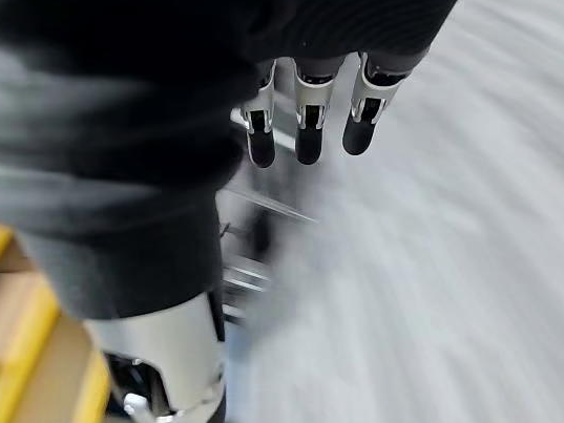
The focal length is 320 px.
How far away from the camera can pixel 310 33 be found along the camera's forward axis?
0.06 meters

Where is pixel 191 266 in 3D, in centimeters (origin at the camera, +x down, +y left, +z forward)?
(1.0, 1.7, 6.0)

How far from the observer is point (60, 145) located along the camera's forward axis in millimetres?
44

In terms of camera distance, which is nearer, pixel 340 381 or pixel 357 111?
pixel 357 111

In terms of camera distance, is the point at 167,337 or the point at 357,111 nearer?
the point at 167,337

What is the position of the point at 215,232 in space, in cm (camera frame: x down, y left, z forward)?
(0.4, 1.4, 6.5)

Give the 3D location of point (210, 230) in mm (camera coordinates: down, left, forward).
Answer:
(4, 14, 61)

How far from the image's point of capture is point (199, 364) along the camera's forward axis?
0.236 feet

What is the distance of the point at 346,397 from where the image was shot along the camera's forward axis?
89.7cm

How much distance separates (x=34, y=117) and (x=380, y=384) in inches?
36.57

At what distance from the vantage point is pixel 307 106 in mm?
156

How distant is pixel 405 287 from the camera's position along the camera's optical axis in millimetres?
820

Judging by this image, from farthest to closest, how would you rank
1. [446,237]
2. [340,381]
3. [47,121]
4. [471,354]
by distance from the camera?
[340,381], [446,237], [471,354], [47,121]

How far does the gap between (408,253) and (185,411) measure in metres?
0.85

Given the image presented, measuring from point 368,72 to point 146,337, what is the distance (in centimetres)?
10.8

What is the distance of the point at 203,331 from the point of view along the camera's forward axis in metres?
0.07

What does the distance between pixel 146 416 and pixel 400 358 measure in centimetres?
83.5

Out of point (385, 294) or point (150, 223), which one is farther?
point (385, 294)

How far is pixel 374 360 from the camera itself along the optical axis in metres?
0.84

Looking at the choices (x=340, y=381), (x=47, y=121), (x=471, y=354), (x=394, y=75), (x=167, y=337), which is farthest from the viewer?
(x=340, y=381)

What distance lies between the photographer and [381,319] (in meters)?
0.86

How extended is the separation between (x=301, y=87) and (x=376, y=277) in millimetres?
864

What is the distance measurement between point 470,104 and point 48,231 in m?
0.96
